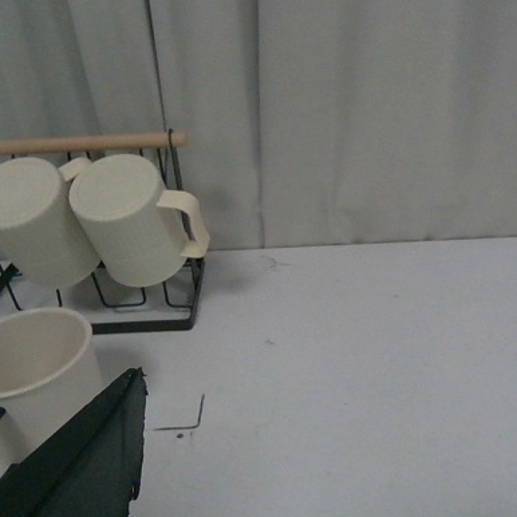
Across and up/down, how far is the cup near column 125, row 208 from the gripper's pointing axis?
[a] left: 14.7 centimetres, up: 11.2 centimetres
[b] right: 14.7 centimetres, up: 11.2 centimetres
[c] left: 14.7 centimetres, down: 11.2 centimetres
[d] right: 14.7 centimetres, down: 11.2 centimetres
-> c
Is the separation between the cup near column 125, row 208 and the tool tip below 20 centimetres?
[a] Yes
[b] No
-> b
